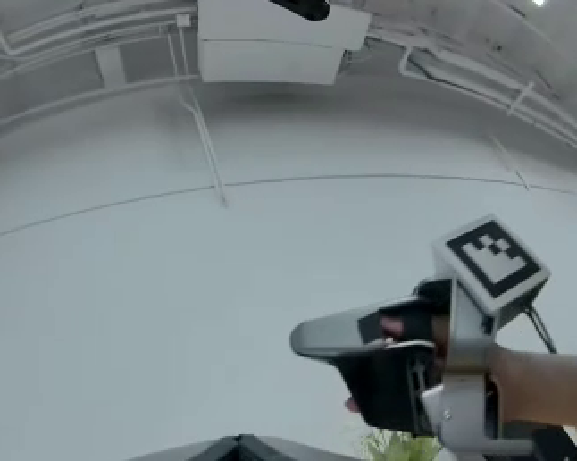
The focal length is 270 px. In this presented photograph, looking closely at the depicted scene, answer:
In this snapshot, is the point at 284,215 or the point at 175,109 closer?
the point at 284,215

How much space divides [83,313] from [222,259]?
2.000ft

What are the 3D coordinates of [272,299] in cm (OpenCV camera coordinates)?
(-5.8, 26.7, 103.9)

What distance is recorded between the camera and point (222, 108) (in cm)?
169.5

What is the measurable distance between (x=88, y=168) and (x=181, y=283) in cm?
87.5

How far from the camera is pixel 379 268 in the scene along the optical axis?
4.129 feet

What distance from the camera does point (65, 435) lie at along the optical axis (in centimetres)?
53.8

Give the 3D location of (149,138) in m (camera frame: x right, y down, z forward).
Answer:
(-0.749, -0.556, 1.416)

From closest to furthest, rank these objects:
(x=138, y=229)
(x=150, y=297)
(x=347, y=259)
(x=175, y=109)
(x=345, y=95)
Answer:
(x=150, y=297)
(x=138, y=229)
(x=347, y=259)
(x=175, y=109)
(x=345, y=95)

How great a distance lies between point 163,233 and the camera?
3.588 ft

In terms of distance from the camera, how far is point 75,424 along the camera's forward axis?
57.4cm

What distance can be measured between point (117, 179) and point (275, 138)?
2.960ft

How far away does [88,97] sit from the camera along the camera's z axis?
145.1 cm

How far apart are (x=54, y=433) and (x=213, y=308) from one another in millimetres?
775

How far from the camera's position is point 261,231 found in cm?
121.3

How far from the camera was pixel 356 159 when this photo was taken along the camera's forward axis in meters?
1.665

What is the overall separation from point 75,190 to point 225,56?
109.5 cm

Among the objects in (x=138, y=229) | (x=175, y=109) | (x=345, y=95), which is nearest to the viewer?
(x=138, y=229)

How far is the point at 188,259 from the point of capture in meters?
1.048

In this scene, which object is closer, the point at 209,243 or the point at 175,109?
the point at 209,243

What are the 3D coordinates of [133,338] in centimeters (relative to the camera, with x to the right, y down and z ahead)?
(-56.0, 37.5, 81.1)

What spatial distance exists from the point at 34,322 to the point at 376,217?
5.437ft

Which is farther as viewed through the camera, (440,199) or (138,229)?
(440,199)
